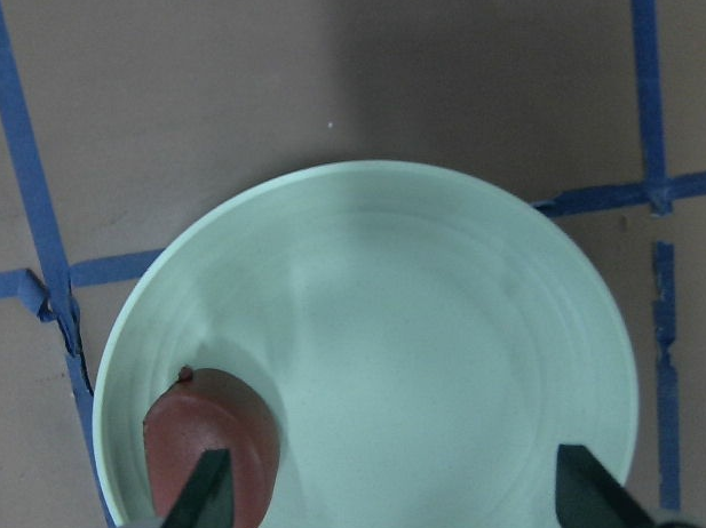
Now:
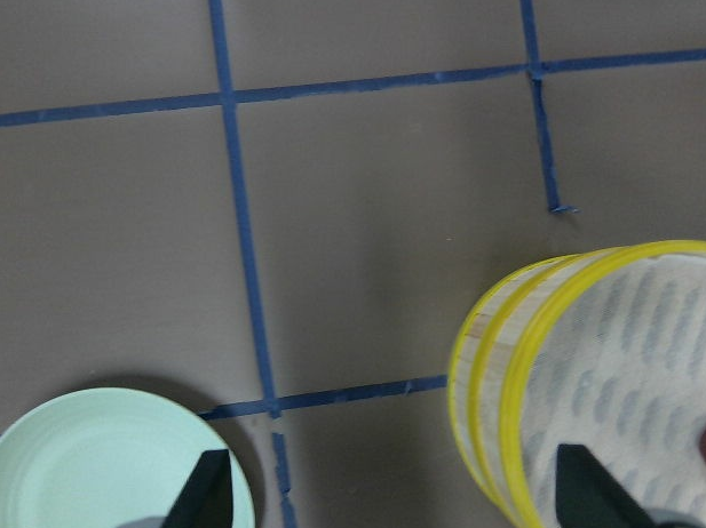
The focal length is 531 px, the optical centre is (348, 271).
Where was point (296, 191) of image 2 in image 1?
out of view
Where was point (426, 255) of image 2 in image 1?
out of view
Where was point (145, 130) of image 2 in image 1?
out of view
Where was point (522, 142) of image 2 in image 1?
out of view
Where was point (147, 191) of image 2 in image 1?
out of view
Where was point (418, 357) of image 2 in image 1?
out of view
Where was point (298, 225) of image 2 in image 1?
out of view
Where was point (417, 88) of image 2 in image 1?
out of view
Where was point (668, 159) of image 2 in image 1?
out of view
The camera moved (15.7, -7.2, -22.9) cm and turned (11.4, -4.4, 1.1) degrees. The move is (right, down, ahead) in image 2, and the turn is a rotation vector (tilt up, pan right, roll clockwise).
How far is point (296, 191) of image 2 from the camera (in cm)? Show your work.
In image 1: out of view, so can't triangulate
Depth ≈ 43.8 cm
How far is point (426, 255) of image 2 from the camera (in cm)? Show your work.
In image 1: out of view, so can't triangulate
Depth ≈ 44.7 cm
